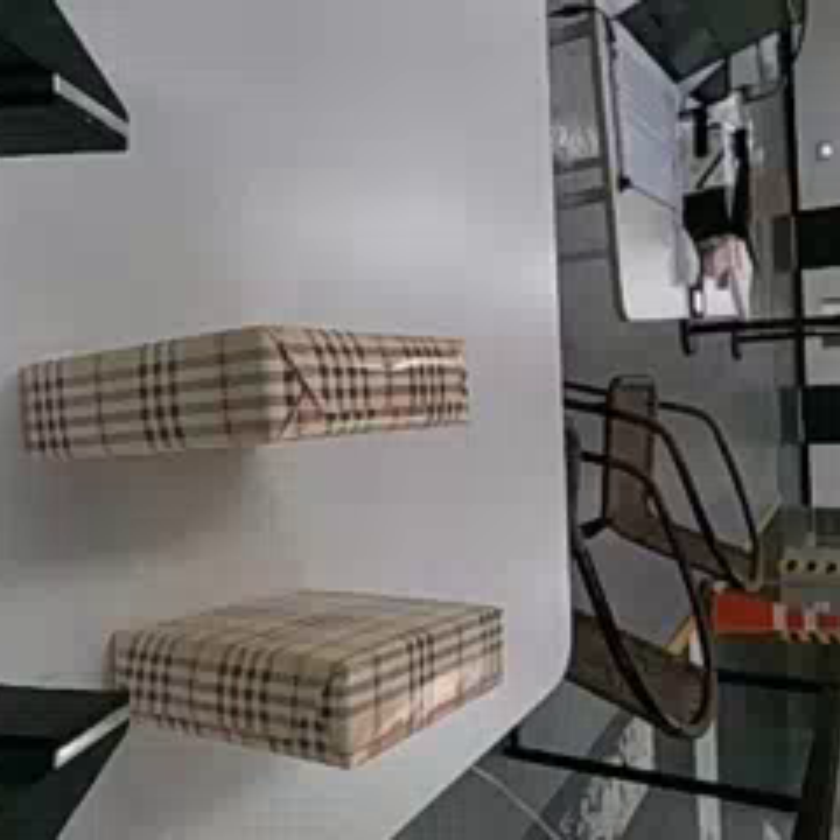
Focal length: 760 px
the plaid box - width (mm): 30
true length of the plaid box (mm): 143
